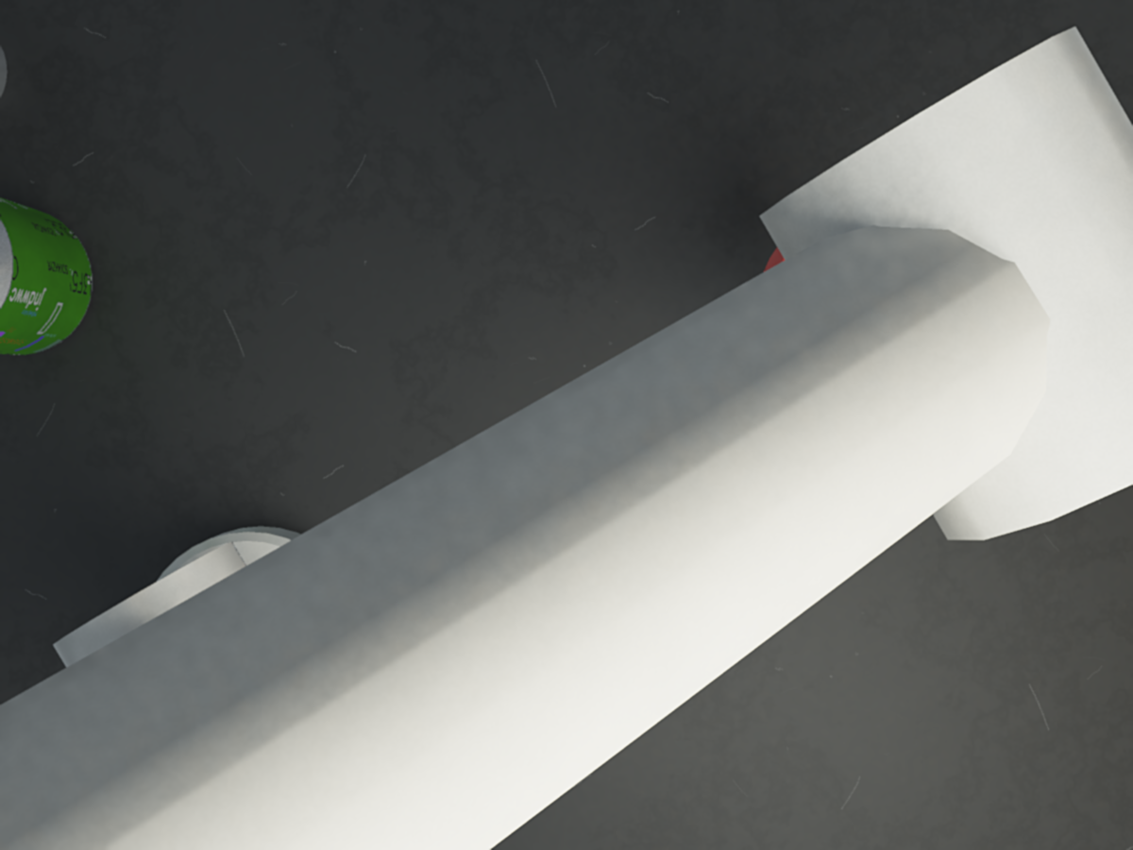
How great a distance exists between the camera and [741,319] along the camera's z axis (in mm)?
277

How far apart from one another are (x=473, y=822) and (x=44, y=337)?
528mm

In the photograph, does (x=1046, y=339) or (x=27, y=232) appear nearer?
(x=1046, y=339)

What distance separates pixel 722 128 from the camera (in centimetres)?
70.9

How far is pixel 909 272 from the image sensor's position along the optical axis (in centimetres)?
28.7

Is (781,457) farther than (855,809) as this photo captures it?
No

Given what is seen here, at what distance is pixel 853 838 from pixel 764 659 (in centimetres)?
10.3

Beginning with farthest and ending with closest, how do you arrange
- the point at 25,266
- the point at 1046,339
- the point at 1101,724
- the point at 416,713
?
the point at 1101,724, the point at 25,266, the point at 1046,339, the point at 416,713

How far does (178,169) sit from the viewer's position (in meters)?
0.710

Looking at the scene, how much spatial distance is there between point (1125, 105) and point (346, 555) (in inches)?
23.83

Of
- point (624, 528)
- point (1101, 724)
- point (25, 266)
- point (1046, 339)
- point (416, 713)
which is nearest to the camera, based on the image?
point (416, 713)

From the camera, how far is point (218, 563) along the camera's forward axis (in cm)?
57.3

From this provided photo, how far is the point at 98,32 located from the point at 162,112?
52mm

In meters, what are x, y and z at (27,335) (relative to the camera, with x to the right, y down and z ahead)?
(-0.254, -0.042, 0.659)

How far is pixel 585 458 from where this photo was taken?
245 mm

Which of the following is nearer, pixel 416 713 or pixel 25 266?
pixel 416 713

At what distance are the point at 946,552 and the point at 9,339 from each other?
469mm

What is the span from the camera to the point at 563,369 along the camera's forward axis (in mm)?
712

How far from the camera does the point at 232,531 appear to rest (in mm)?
703

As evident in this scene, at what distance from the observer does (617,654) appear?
0.235 meters

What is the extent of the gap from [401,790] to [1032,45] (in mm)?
613

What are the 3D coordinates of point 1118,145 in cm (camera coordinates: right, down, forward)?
(12.0, -6.1, 30.3)

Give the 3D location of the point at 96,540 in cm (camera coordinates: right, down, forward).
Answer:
(-24.0, 5.9, 71.4)
